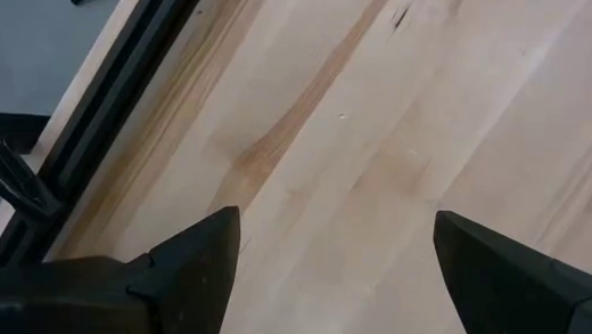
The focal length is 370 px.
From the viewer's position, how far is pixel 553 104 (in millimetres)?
191

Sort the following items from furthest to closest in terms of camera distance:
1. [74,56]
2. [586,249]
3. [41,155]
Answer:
1. [74,56]
2. [41,155]
3. [586,249]

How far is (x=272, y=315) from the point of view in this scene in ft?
0.731

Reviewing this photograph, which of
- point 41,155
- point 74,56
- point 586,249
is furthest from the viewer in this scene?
point 74,56

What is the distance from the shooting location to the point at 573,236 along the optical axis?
0.630 feet

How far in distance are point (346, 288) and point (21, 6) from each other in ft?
4.683

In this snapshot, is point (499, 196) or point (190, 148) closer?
point (499, 196)

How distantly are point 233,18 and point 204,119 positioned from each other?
2.44 inches

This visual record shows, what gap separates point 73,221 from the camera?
0.242 m

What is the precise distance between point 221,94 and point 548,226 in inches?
7.84

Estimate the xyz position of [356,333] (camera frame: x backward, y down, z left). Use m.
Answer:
(-0.214, 0.097, -0.036)

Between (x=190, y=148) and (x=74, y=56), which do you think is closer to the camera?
(x=190, y=148)

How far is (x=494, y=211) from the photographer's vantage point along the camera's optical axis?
199 millimetres

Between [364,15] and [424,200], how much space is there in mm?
109

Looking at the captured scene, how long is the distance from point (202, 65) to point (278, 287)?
0.141 metres

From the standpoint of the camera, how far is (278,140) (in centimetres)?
21.8

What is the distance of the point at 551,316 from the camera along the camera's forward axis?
0.208 ft

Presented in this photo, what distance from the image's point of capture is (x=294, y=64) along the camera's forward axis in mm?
214

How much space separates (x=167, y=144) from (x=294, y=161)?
0.079 meters

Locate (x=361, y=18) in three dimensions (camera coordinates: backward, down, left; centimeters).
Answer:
(-20.7, -8.4, -3.7)

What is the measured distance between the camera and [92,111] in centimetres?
22.1

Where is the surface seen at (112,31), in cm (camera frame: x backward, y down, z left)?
(-22.5, -8.2, 11.0)

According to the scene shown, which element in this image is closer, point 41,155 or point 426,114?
point 426,114
